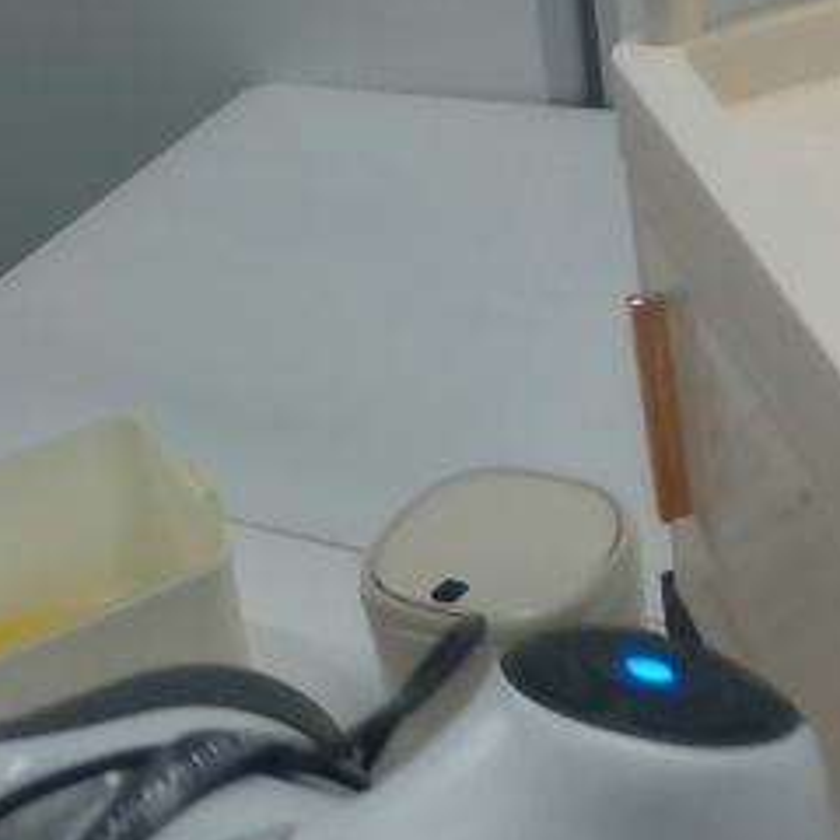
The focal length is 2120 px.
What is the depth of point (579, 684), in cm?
47.9
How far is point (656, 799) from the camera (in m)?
0.46
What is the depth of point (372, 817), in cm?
47.7
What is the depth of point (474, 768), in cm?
47.3
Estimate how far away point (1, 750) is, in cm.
55.0
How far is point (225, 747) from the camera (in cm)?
53.1
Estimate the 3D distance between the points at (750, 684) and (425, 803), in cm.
8.3
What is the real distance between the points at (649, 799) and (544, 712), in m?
0.03
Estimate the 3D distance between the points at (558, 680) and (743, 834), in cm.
5.2
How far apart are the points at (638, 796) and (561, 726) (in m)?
0.02
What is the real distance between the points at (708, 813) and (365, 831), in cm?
7.5
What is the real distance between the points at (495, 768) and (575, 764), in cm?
1.9
